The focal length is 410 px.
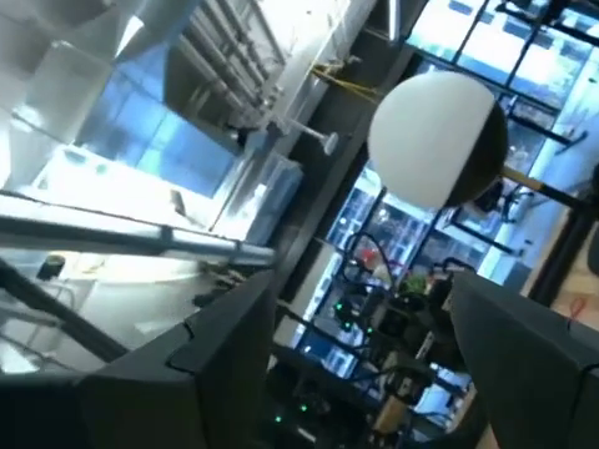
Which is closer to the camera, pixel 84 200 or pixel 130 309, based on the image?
pixel 84 200

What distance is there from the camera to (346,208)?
4378mm

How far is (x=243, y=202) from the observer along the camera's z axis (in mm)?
4240

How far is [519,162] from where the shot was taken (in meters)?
4.157

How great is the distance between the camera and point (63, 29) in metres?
2.302

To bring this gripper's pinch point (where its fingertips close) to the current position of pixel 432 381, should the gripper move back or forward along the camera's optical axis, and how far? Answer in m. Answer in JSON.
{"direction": "forward", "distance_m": 0.451}

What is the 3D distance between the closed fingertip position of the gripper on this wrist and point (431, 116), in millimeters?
507

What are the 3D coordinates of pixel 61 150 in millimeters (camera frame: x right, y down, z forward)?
(-1361, -427, 2434)

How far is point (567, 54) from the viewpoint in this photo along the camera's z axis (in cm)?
388.7

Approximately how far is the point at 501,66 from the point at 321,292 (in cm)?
304.5

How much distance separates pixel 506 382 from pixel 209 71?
3.668 metres

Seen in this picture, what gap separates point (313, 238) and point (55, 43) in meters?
2.868

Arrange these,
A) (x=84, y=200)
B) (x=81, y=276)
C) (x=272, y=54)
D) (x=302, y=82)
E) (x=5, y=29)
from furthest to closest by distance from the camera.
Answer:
(x=302, y=82) > (x=272, y=54) > (x=81, y=276) > (x=84, y=200) > (x=5, y=29)

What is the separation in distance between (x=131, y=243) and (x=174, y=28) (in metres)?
1.489

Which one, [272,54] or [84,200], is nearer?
[84,200]

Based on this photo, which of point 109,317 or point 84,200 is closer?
point 84,200

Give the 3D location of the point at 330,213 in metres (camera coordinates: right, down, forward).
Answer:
(0.341, -0.116, 4.431)

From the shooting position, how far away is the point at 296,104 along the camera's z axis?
4259mm

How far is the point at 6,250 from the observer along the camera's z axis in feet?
8.135

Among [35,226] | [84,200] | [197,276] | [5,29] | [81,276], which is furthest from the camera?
[197,276]

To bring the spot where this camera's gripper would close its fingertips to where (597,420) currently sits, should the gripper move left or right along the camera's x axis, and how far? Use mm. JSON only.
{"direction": "right", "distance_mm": 22}

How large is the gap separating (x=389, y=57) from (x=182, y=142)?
2.464 meters

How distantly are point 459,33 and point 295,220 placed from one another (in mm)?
2657

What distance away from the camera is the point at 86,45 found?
2.399 meters

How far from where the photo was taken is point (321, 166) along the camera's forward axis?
4.461 m

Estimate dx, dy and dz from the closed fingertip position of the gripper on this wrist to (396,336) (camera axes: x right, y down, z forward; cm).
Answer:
(12.6, 14.9, 49.2)

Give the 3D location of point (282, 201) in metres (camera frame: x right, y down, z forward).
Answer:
(-0.179, -0.258, 4.573)
